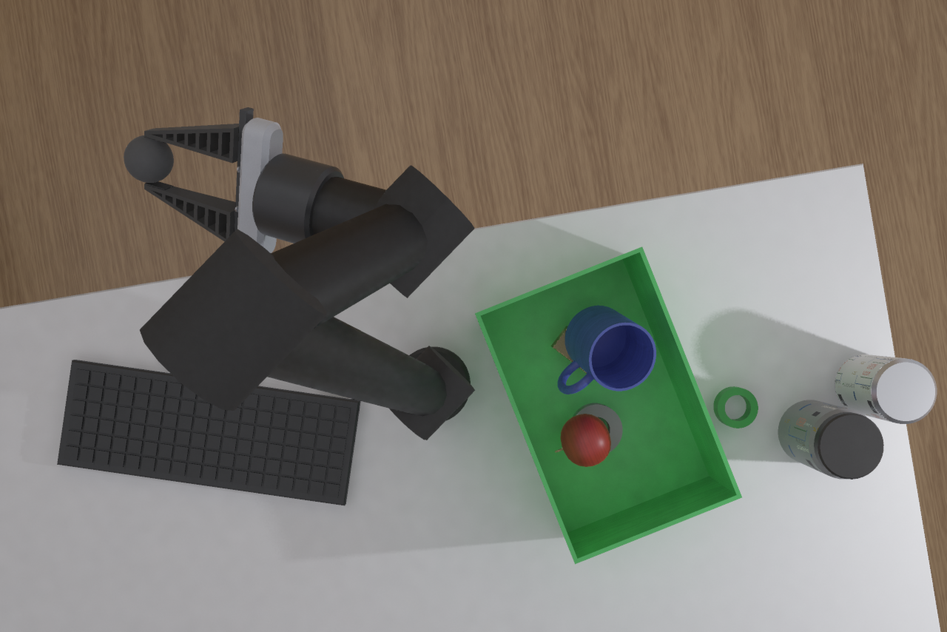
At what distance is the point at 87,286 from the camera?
2.00 meters

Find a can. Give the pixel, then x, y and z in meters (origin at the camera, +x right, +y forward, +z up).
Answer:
[886, 388], at (0.463, 1.004, -0.081)

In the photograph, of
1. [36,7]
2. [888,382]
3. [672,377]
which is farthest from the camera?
[36,7]

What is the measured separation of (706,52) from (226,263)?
174.7 cm

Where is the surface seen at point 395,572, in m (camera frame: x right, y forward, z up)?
(-0.097, 1.114, -0.319)

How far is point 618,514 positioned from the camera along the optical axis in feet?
3.61

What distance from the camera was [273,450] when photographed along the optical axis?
109.7 cm

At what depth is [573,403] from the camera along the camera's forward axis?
1.11m

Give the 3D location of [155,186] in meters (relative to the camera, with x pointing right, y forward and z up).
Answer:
(-0.269, 0.758, 0.110)

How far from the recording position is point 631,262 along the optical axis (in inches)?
41.86

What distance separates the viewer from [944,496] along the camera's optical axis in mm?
2003

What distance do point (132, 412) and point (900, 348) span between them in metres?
1.65

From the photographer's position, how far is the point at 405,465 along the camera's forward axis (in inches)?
43.87

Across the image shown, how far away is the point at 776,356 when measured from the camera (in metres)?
1.11

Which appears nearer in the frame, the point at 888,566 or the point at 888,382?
the point at 888,382

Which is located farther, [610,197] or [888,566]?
[610,197]

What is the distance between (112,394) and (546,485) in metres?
0.54

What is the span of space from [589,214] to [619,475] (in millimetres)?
327
